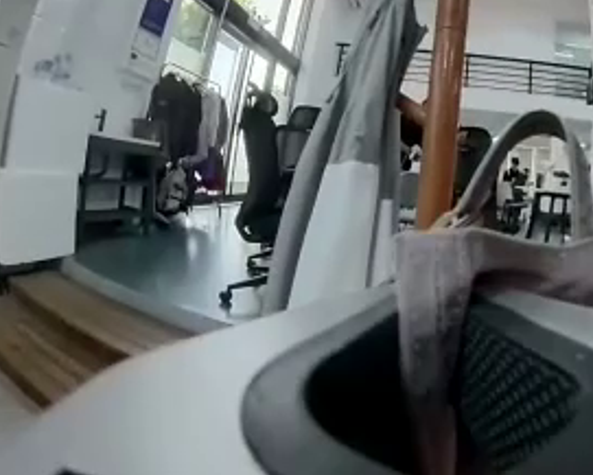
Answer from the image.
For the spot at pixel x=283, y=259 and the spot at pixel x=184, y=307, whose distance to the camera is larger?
That would be the spot at pixel x=184, y=307.
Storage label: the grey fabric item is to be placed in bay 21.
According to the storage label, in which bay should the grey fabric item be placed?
The grey fabric item should be placed in bay 21.
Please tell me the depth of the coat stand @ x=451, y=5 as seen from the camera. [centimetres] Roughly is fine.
23 cm.
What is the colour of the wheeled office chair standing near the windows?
Black
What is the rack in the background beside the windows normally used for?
Hanging clothes
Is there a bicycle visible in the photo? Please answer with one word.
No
